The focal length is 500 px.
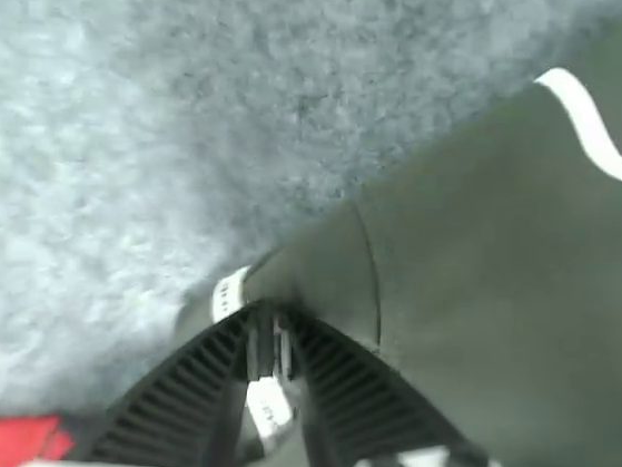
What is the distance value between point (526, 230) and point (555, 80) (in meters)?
0.035

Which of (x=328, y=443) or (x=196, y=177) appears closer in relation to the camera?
(x=328, y=443)

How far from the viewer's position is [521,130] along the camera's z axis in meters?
0.118

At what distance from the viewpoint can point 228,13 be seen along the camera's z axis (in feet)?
0.372

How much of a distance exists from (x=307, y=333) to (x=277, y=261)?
0.070 feet

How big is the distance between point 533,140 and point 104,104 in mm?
102

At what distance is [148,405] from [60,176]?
67mm

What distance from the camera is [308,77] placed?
4.66 inches

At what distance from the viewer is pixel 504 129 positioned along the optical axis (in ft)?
0.391

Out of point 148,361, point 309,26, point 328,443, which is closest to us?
point 328,443

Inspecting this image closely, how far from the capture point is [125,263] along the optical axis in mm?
135

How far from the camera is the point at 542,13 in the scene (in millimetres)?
114

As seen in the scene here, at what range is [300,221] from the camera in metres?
0.131

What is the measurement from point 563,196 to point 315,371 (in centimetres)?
7.0

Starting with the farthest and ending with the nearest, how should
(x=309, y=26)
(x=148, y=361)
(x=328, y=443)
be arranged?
(x=148, y=361) → (x=309, y=26) → (x=328, y=443)

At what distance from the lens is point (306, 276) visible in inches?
5.01

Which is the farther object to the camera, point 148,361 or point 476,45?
point 148,361

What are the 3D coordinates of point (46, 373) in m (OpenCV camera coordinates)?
(-0.078, 0.041, 0.147)

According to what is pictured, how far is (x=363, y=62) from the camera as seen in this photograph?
0.385ft

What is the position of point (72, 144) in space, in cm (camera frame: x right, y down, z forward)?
(-5.9, -2.2, 12.4)

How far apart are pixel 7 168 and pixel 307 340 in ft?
0.287

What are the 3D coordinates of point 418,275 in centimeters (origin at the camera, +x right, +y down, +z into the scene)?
(2.7, 1.0, 12.5)

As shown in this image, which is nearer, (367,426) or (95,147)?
(367,426)
